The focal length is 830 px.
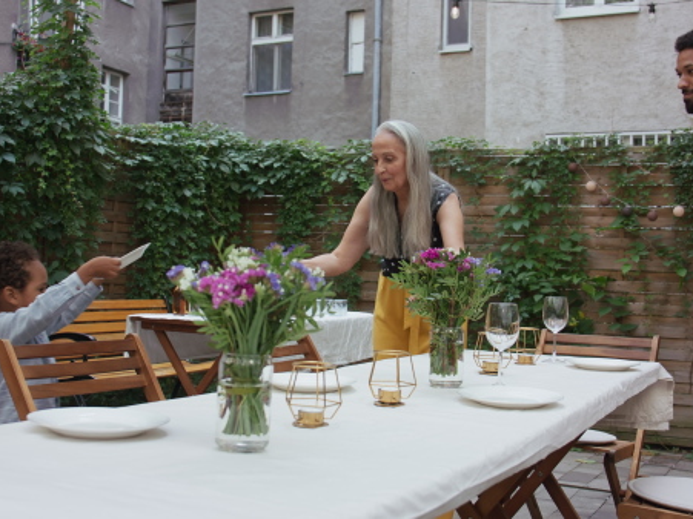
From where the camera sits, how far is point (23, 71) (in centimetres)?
510

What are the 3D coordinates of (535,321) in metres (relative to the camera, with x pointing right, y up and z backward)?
(1.35, -0.44, -5.91)

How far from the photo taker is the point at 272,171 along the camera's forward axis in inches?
267

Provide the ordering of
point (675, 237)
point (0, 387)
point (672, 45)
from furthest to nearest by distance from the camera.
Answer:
point (672, 45) → point (675, 237) → point (0, 387)

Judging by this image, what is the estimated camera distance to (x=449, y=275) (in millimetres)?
2254

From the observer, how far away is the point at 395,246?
3.10m

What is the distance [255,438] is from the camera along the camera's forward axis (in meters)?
1.39

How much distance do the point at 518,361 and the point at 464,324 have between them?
744mm

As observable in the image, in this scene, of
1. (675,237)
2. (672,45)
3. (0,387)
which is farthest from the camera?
(672,45)

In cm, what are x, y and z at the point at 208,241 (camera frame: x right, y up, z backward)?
(-111, 14, -662)

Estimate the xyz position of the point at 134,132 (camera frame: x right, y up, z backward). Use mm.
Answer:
(-1564, 935, -6107)

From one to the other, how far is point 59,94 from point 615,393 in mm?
4013

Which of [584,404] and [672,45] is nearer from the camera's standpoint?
[584,404]

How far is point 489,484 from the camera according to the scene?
142cm

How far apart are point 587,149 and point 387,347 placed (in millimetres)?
3324

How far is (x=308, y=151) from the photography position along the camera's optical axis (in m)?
6.73

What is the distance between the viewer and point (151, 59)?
17035mm

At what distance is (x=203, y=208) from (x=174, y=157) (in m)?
0.52

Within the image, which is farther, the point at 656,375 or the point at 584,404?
the point at 656,375

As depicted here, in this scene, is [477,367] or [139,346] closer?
[139,346]

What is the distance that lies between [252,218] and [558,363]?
4302 millimetres

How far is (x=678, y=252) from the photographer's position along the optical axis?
5572mm

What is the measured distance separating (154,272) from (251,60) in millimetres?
8607
